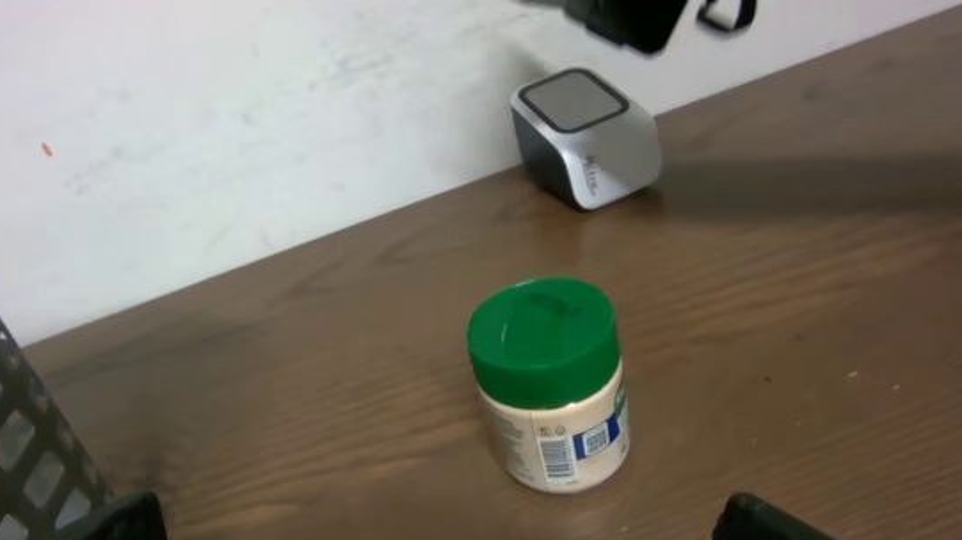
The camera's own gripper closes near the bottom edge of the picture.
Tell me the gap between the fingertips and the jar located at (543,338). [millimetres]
161 millimetres
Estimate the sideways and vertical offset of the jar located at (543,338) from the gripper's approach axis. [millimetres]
47 millimetres right and 43 millimetres down
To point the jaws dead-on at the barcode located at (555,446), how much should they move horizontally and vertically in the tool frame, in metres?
0.054 metres right and 0.091 metres down
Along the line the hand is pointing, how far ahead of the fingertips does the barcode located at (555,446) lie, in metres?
0.134 metres
